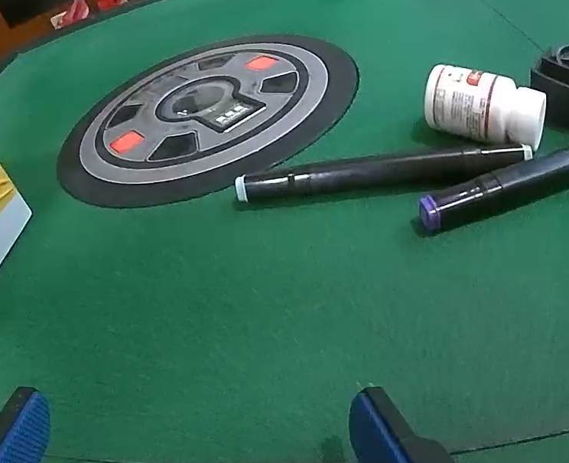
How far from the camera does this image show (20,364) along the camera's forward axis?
0.189 m

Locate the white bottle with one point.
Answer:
(482, 105)

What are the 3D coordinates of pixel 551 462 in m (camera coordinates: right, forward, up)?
(0.088, 0.118, -0.069)

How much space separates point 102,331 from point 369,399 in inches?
5.28

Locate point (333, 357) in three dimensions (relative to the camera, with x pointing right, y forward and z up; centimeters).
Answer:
(1.9, 16.5, -4.5)

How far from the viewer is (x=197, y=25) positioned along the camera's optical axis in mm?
483

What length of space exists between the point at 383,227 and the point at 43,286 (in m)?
0.176

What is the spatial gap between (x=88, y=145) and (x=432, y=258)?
0.263m

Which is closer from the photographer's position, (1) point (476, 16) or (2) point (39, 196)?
(2) point (39, 196)

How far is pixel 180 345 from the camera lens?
0.182 m

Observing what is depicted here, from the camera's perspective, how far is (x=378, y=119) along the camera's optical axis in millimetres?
268

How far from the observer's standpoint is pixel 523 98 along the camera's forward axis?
20.2 centimetres

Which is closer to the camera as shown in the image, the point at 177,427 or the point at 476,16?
the point at 177,427

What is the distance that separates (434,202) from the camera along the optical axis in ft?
0.627

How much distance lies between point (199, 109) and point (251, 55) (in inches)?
3.41

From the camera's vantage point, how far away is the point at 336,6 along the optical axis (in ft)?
1.407

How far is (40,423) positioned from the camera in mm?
98

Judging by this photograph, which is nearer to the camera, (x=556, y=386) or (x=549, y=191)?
(x=556, y=386)
